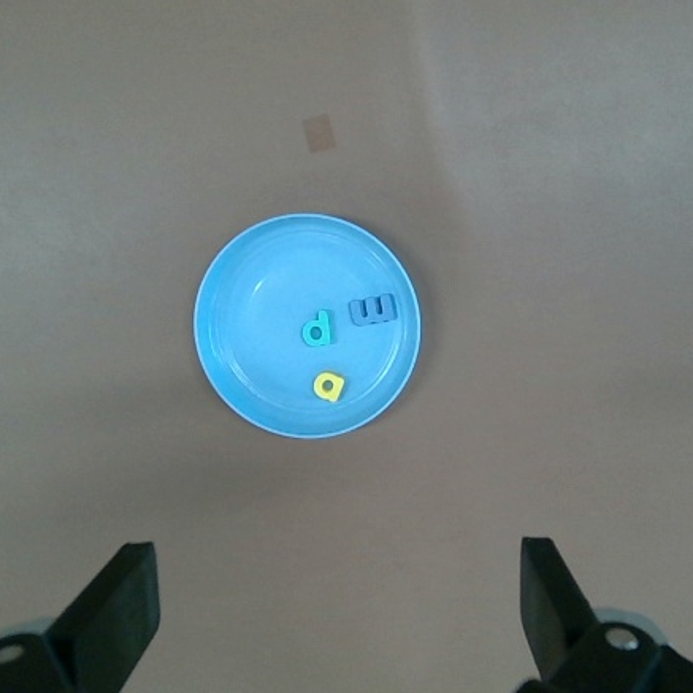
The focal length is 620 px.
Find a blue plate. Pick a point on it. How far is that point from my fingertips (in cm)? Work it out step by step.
Where the fingertips would meet: at (342, 551), depth ≈ 16.4 cm
Blue plate: at (256, 335), depth ≈ 55.5 cm
Ahead = object depth - fingertip depth = 55.5 - 16.4 = 39.1 cm
Right of the fingertips ≈ -10.2 cm
Down from the fingertips ≈ -4.8 cm
Straight-line distance = √(ahead² + right² + down²) = √(39.1² + (-10.2)² + (-4.8)²) = 40.7 cm
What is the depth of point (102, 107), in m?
0.535
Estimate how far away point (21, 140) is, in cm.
54.0
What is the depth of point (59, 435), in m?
0.575
